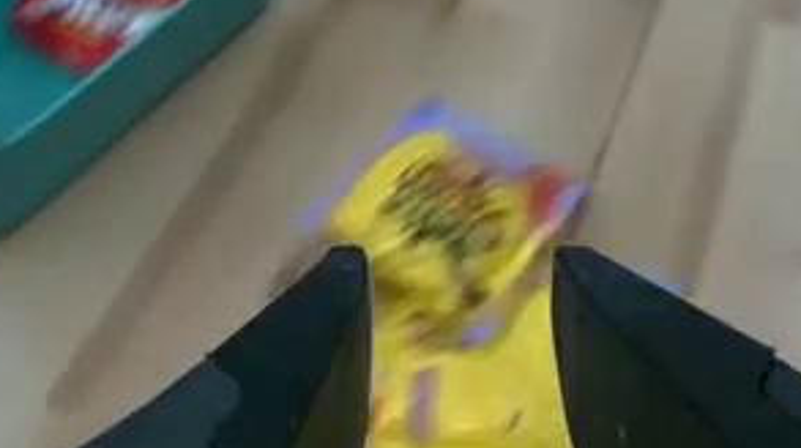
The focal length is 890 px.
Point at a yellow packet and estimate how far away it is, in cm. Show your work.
Pixel: (452, 219)
Edge pixels: (381, 156), (527, 275)
Apparent size = sqrt((527 - 381)**2 + (275 - 156)**2) = 188 px
Physical size ~ 6.3 cm
Distance from the camera = focal length * physical size / apparent size = 890 * 6.3 / 188 = 29.8 cm
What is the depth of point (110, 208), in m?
0.314
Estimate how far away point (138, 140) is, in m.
0.333
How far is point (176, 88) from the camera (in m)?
0.348
